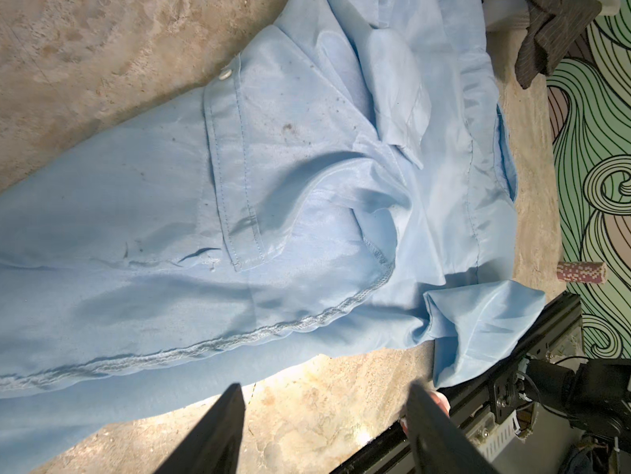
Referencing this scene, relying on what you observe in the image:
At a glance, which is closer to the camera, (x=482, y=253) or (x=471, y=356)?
(x=471, y=356)

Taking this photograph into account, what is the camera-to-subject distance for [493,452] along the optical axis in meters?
0.396

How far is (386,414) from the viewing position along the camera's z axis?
0.299 m

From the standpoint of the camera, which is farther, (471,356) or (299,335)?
(471,356)

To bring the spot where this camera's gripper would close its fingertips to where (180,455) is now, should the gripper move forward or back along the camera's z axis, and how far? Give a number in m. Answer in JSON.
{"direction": "back", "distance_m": 0.030}

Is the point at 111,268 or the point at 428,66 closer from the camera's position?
the point at 111,268

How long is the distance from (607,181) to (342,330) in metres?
0.693

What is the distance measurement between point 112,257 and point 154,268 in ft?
0.082

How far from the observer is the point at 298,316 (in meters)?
0.229

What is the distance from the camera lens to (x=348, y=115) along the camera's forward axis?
233mm

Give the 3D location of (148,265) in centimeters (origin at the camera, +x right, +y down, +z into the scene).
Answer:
(-11.3, 1.8, 18.3)

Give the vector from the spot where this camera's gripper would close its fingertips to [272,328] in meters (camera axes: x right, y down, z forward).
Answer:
(-0.037, 0.016, 0.121)

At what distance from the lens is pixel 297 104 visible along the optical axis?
0.728ft

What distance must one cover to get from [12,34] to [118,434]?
24.5 cm

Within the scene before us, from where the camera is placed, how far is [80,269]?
0.168 m

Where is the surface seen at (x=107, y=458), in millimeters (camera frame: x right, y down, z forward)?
(-141, 140, 181)

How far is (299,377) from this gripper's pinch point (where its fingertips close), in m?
0.172

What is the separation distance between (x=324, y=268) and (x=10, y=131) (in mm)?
222

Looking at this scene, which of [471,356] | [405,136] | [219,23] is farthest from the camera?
[471,356]

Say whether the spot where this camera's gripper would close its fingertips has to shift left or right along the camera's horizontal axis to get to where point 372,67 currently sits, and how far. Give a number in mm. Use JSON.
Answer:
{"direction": "right", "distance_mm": 49}

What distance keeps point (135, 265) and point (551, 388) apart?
0.555m

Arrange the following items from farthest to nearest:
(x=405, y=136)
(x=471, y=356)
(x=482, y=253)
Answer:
(x=482, y=253) > (x=471, y=356) > (x=405, y=136)

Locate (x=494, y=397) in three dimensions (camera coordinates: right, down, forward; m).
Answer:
(0.275, 0.229, 0.390)

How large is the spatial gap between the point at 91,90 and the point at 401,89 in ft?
0.827

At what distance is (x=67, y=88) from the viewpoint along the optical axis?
17.8 centimetres

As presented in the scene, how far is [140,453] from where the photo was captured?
0.622 ft

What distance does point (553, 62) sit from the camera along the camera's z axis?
37.2cm
